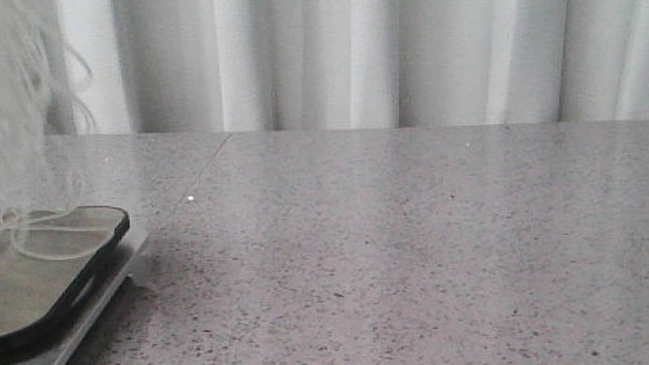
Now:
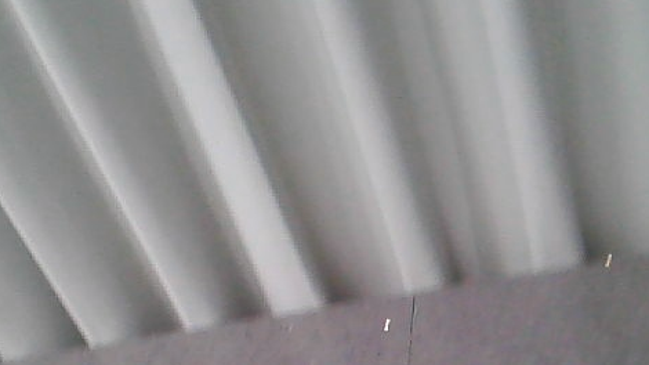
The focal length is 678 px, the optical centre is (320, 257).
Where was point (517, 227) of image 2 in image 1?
[341, 88]
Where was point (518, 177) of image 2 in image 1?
[349, 28]
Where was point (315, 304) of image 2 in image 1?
[127, 129]
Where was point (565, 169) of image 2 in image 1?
[392, 30]
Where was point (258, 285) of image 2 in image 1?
[70, 103]
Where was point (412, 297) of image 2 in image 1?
[229, 133]
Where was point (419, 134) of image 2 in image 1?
out of view
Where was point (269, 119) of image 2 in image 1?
out of view
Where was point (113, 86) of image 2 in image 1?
out of view
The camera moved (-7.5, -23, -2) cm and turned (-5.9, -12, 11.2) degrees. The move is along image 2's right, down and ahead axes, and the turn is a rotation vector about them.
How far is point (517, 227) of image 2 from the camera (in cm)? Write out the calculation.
In image 1: (341, 88)
Lens distortion: small
With the camera's turn undone = (341, 88) rotated by (5.9, 12, -11.2) degrees = (446, -9)
Parallax in y = -9 − 227 = -236 px
Pixels from centre = -9 − 257 = -266 px
Depth = (focal length × move down − pixels from centre × move ahead) / parallax = (678 × (-23) − (-266) × (-2)) / (-236) = (-15594 − 532) / (-236) = -16126 / (-236) = 68.3 cm
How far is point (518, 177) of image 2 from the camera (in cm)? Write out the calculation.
In image 1: (349, 28)
Lens distortion: small
With the camera's turn undone = (349, 28) rotated by (5.9, 12, -11.2) degrees = (442, -75)
Parallax in y = -75 − 177 = -252 px
Pixels from centre = -75 − 257 = -332 px
Depth = (focal length × move down − pixels from centre × move ahead) / parallax = (678 × (-23) − (-332) × (-2)) / (-252) = (-15594 − 664) / (-252) = -16258 / (-252) = 64.5 cm
